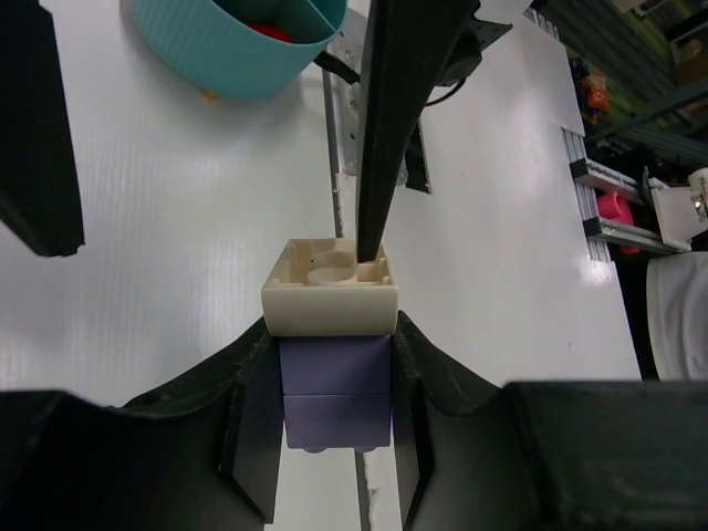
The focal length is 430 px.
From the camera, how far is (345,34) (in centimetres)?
45.5

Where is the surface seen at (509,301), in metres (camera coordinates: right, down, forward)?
(0.188, 0.044, 0.538)

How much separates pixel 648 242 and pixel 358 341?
0.932 meters

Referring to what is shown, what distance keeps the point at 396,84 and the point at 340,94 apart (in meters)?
0.389

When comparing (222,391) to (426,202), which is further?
(426,202)

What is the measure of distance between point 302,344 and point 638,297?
3.185ft

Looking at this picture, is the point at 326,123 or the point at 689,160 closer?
the point at 326,123

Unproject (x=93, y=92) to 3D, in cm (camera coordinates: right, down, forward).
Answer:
(-18.3, -12.0, 29.6)

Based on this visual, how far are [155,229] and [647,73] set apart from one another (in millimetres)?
5579

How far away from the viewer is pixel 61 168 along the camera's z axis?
11.0 cm

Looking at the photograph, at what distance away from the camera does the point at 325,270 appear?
0.120 m

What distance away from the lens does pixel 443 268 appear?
47.3cm

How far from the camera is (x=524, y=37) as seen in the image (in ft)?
2.519

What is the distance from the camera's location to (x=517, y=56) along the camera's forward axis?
28.66 inches

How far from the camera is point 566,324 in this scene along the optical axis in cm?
61.6

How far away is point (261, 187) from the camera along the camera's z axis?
362 millimetres

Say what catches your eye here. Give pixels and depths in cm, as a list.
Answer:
- lavender-purple lego (335,387): 12.6 cm
- cream brick (330,305): 10.4 cm
- white table (166,221): 30.6 cm

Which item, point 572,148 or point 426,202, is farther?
point 572,148
